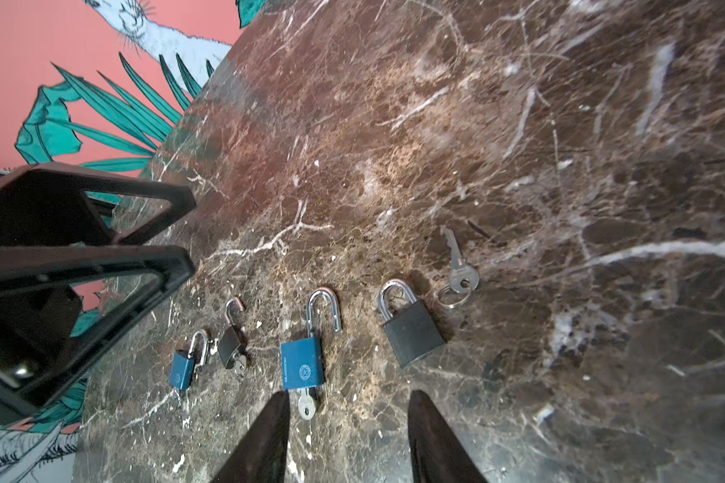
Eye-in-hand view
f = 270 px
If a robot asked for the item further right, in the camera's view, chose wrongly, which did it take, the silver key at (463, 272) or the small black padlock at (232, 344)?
the small black padlock

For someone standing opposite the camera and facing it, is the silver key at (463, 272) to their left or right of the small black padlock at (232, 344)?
left

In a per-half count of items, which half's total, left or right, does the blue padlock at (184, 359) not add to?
right

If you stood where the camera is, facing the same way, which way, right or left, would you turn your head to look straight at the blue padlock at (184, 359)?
left

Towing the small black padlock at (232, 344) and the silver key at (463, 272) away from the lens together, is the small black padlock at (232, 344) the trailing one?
no

